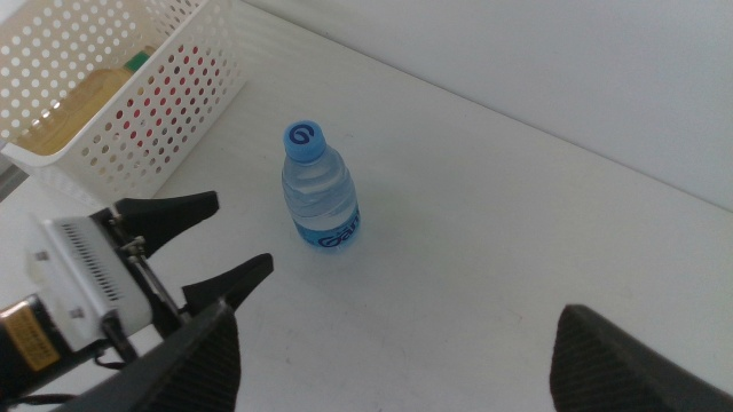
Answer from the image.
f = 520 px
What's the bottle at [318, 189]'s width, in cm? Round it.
My estimate is 6 cm.

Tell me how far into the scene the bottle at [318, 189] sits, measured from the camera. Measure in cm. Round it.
Around 44 cm.

